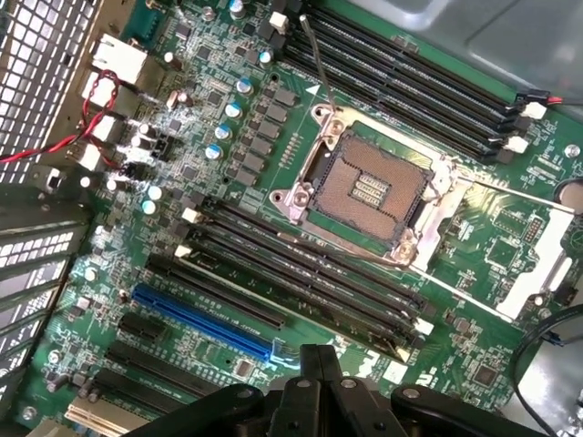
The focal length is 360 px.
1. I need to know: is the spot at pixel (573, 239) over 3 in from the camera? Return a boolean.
True
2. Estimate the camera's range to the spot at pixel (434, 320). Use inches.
About 8.8 in
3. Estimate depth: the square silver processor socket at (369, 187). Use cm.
About 21.5 cm
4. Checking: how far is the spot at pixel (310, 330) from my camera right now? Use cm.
About 22.4 cm
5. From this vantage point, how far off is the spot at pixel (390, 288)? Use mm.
About 216 mm
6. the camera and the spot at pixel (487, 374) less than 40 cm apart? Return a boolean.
True
